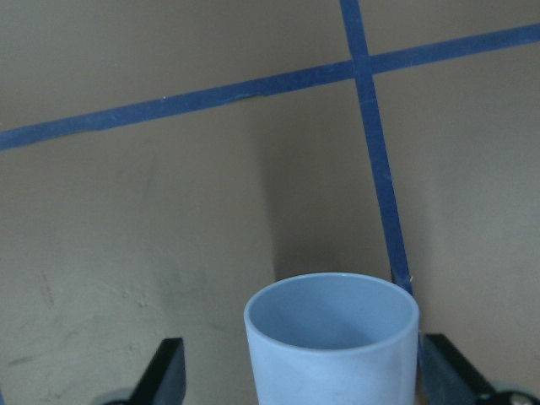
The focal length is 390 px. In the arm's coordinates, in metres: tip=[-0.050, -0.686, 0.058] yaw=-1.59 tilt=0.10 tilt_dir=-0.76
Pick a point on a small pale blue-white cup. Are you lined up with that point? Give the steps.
Small pale blue-white cup: pixel (331, 360)
Where the gripper would land: (300, 344)
Gap right in the image ≈ 0.009 m
Gap up in the image ≈ 0.000 m
Image right, in the arm's axes = (cos(yaw), sin(yaw)) = (cos(-1.59), sin(-1.59)) = (-0.019, -1.000)
Image up, in the arm's axes = (-sin(yaw), cos(yaw)) = (1.000, -0.019)
Move = gap right * image right + gap up * image up = 0.009 * (-0.019, -1.000) + 0.000 * (1.000, -0.019) = (0.000, -0.009) m
New position = tip + move = (-0.050, -0.686) + (0.000, -0.009) = (-0.050, -0.695) m
Distance to move = sqrt(0.000^2 + (-0.009)^2) = 0.009 m
Lined up (within 0.02 m)? 0.009 < 0.02, so yes
